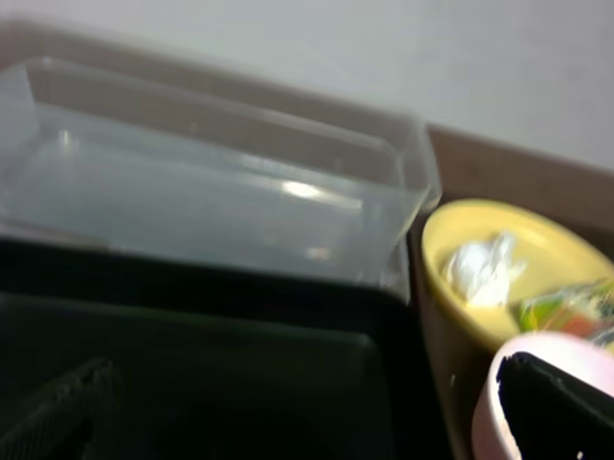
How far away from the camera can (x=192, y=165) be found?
240 millimetres

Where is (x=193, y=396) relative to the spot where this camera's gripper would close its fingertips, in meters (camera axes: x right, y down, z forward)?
(-0.060, 0.055, 0.125)

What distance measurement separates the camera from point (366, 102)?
1.844 feet

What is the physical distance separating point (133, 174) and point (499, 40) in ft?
1.509

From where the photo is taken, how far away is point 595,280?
1.171 feet

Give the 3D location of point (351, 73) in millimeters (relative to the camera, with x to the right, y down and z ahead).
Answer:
(57, -205, 542)

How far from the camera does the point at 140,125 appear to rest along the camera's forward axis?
365 mm

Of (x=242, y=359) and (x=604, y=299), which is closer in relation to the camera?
(x=242, y=359)

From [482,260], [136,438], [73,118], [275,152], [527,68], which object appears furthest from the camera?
[527,68]

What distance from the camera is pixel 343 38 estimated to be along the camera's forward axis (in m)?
0.517

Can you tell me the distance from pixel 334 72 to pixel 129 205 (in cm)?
36.8

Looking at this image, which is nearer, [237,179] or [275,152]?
[237,179]

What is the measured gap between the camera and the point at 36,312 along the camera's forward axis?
0.236m

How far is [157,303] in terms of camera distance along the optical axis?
25.4 cm

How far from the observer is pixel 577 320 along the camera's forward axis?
30.8 cm

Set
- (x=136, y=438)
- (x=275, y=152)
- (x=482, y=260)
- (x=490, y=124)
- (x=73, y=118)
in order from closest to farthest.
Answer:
(x=136, y=438) → (x=73, y=118) → (x=482, y=260) → (x=275, y=152) → (x=490, y=124)

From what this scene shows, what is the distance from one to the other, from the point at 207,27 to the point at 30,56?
0.258 metres

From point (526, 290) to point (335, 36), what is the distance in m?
0.371

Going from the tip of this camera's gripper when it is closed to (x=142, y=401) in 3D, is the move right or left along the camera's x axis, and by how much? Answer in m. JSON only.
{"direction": "left", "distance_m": 0.084}

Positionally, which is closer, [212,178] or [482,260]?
[212,178]

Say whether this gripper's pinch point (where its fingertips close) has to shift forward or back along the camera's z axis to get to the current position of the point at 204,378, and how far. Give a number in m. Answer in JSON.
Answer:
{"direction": "forward", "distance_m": 0.134}

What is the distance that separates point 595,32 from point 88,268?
0.579 meters

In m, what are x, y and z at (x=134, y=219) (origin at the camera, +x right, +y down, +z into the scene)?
(-0.113, -0.007, 0.274)

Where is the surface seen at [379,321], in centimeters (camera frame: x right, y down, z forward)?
(4.6, 5.8, 26.4)

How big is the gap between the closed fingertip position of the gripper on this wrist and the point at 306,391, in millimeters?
154

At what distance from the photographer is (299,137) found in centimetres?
34.8
